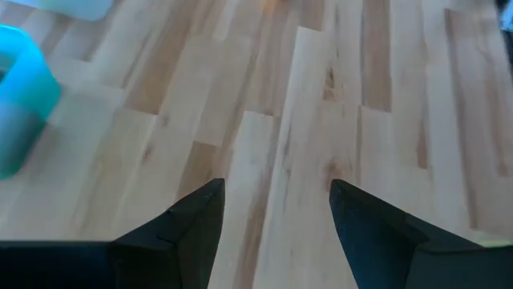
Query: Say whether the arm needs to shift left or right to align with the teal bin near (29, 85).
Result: left
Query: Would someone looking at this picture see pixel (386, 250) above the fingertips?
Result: no
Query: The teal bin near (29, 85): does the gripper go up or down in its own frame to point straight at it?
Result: up
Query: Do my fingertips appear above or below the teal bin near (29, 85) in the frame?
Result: below
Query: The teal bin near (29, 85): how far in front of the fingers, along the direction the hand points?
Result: approximately 0.129 meters
